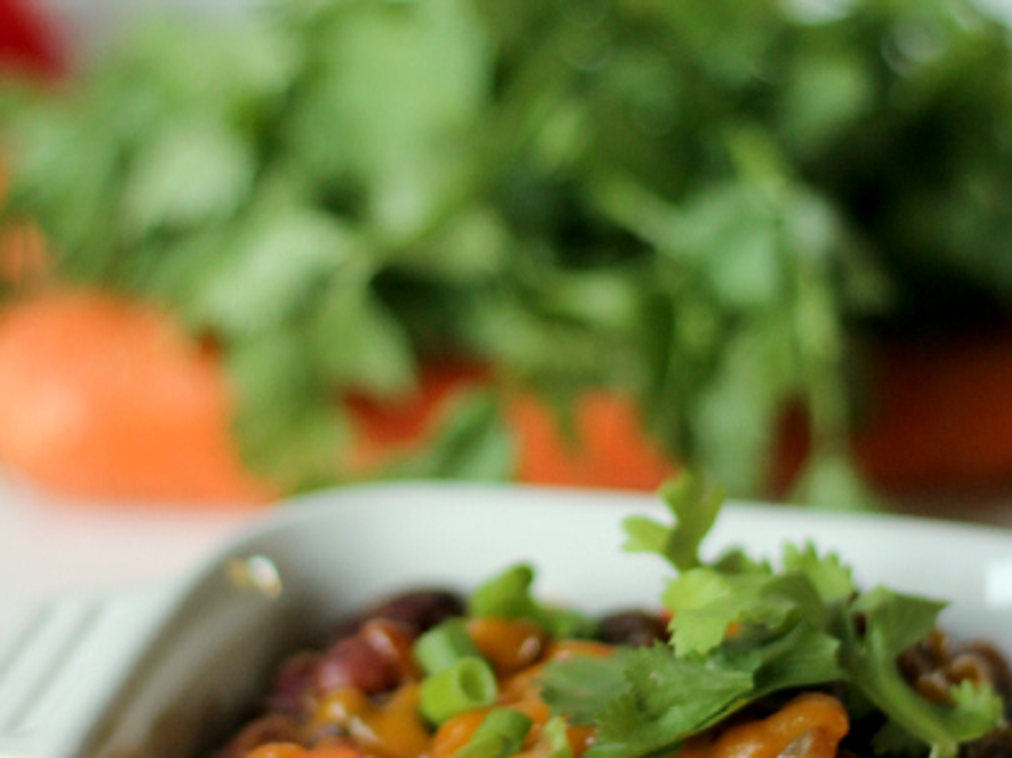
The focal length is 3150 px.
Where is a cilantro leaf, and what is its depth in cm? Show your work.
Location: (679, 689)
Opposite edges: (558, 713), (838, 653)
Apparent size = sqrt((838 - 558)^2 + (713 - 653)^2) = 286 px
True size: about 3.2 cm
Distance = focal length * true size / apparent size = 3150 * 3.2 / 286 = 35.2 cm
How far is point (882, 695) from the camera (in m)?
0.361
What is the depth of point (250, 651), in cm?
42.3
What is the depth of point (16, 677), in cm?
39.4
